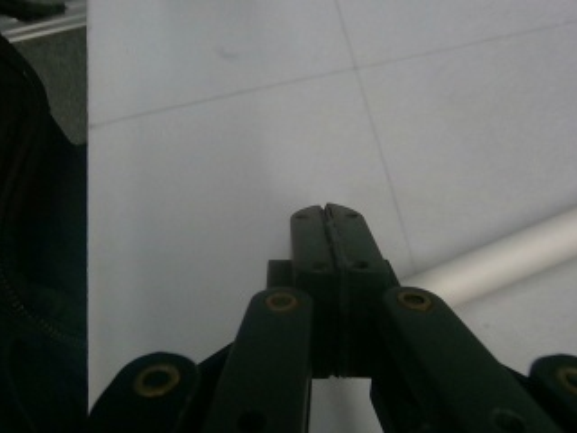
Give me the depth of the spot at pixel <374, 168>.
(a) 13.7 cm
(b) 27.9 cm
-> a
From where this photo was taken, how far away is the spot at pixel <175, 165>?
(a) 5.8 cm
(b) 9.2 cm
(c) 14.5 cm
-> c
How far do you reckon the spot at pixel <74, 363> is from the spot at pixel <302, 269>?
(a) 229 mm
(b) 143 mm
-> b
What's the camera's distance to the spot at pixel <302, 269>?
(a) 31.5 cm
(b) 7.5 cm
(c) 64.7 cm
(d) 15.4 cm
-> b
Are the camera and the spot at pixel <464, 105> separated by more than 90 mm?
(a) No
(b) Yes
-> b
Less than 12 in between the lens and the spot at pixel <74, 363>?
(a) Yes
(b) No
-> a
